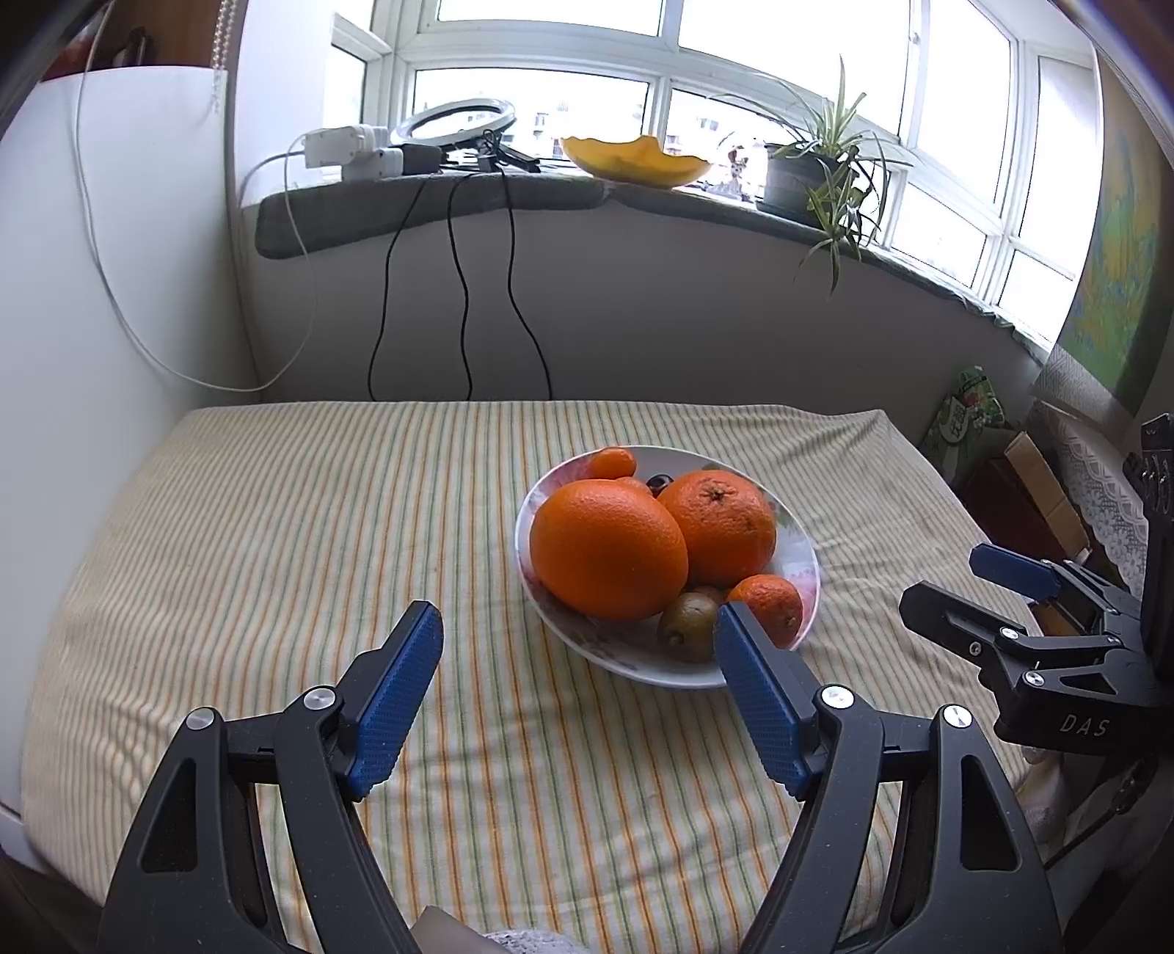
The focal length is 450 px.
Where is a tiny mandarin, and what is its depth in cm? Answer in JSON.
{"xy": [613, 463], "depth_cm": 28.2}
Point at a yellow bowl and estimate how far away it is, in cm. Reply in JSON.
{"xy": [635, 156], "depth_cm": 40.0}
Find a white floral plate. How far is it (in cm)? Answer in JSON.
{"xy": [804, 547], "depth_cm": 25.0}
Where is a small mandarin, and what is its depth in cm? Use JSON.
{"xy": [767, 600], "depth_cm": 18.3}
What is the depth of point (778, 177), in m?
0.488
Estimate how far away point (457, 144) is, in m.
0.595
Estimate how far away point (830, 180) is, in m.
0.367
